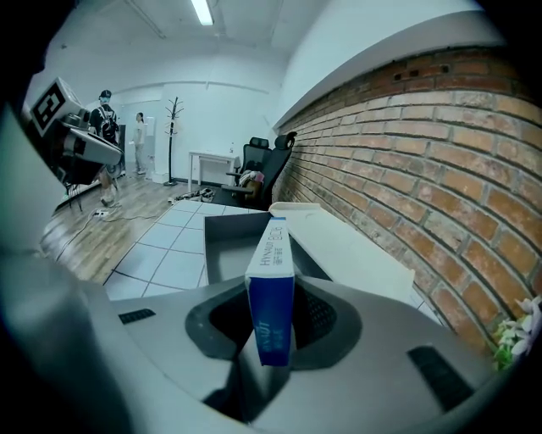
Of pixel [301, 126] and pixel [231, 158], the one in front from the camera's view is pixel [301, 126].
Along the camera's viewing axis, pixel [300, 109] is 106.0 cm out.
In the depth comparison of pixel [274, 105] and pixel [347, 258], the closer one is pixel [347, 258].
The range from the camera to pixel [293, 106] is 100.8 cm.
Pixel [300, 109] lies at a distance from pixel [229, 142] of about 170.7 cm.
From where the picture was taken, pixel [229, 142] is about 229.3 cm away.
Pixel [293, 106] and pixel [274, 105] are 155.1 cm apart.
